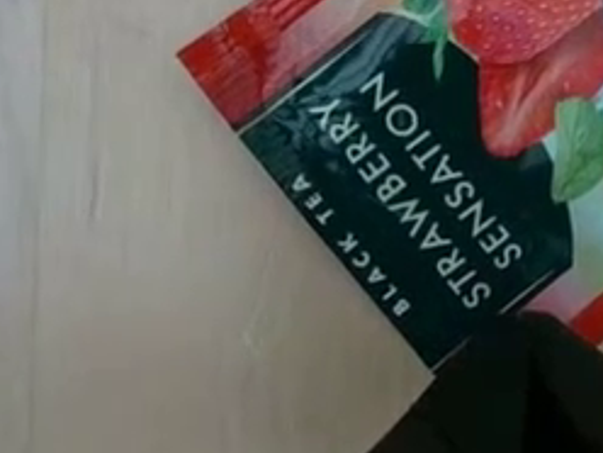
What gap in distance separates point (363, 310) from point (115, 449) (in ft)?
0.117

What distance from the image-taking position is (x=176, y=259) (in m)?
0.105

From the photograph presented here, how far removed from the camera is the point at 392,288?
0.100m

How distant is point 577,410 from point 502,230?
0.029m

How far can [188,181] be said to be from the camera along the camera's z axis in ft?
0.344

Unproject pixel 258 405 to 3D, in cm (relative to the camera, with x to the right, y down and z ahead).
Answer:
(-0.5, 2.3, 10.4)

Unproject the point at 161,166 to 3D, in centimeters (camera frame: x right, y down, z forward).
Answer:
(-1.7, -0.8, 10.5)

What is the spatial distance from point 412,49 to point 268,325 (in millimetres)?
40

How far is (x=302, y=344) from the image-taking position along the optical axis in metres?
0.104

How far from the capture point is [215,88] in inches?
4.09

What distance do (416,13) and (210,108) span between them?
2.9cm

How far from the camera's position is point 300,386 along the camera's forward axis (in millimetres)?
104

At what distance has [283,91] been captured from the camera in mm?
102

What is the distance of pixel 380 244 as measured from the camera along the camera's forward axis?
100mm

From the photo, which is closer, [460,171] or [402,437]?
[402,437]

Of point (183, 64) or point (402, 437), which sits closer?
point (402, 437)

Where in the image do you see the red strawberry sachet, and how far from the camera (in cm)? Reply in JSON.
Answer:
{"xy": [480, 312], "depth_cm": 9.9}

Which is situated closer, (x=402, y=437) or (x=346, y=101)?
(x=402, y=437)
